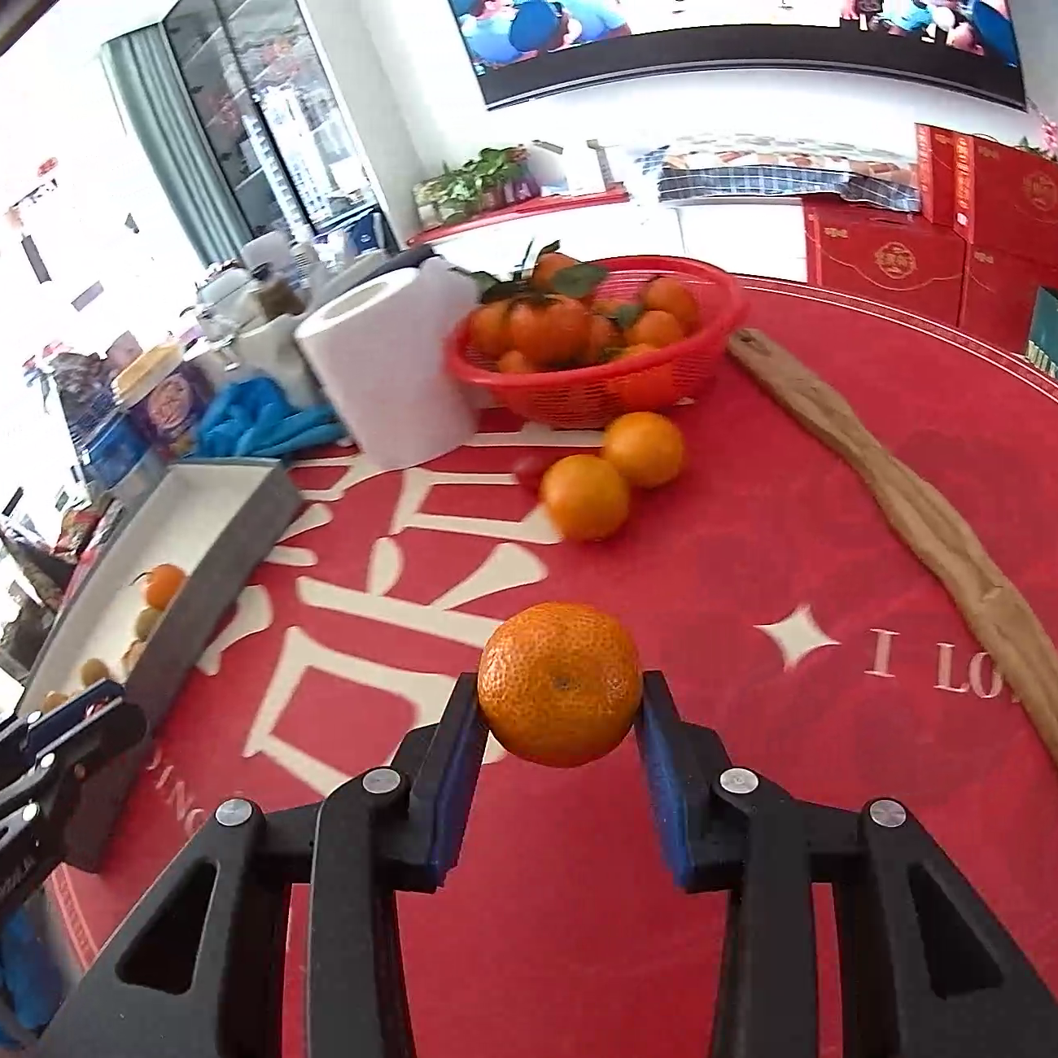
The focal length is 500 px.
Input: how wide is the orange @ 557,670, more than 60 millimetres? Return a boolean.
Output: False
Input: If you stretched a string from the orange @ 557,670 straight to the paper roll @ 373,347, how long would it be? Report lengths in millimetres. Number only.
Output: 205
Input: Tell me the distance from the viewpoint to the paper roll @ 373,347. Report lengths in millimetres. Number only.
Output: 228
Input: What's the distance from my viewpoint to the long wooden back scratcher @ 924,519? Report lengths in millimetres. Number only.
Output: 163
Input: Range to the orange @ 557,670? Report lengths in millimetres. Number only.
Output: 100
